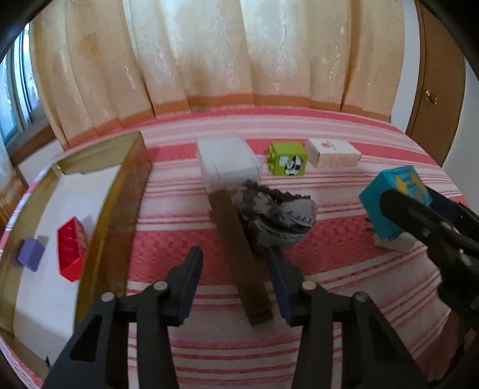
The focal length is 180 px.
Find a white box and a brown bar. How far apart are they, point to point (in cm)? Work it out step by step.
White box: pixel (325, 153), depth ≈ 20.7 cm
Brown bar: pixel (253, 296), depth ≈ 9.9 cm
Difference across the image ≈ 15.9 cm
Depth difference = 20.7 - 9.9 = 10.8 cm
Distance = √(difference across the image² + depth difference²) = √(15.9² + 10.8²) = 19.2 cm
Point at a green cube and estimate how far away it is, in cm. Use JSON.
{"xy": [288, 158], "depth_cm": 19.5}
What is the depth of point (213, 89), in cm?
36.0
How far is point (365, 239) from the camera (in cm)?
14.5
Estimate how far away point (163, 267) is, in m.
0.14
